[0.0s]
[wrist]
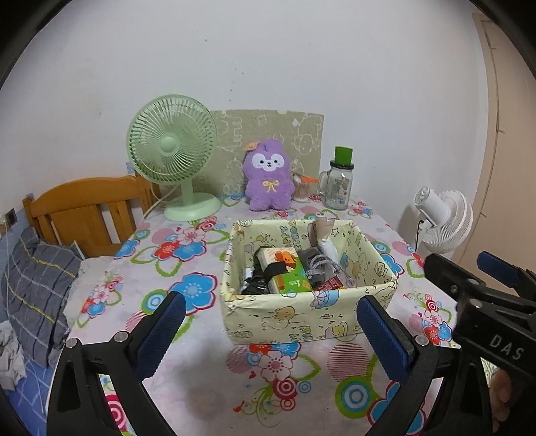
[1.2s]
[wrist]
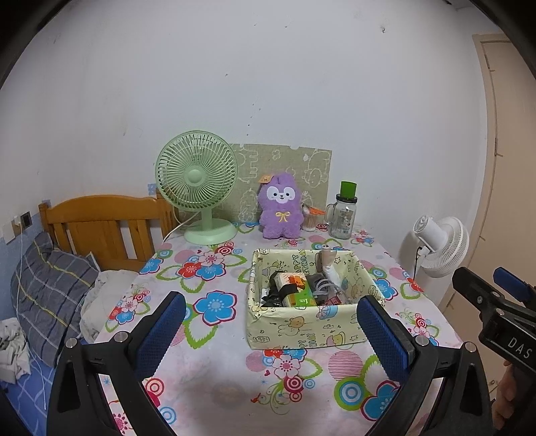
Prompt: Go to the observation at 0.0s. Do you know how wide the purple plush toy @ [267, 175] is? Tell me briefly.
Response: Maybe 13.4 cm.

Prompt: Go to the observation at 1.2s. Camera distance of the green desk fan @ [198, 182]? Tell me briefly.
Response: Around 47.7 cm.

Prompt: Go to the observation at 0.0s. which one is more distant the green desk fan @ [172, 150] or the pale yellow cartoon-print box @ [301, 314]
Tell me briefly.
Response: My answer is the green desk fan.

